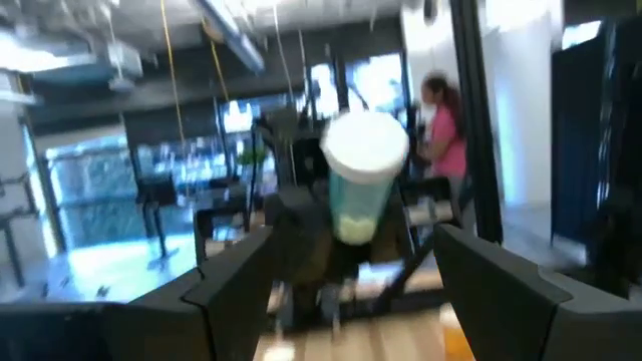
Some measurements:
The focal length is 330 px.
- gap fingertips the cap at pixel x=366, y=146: 3.3cm
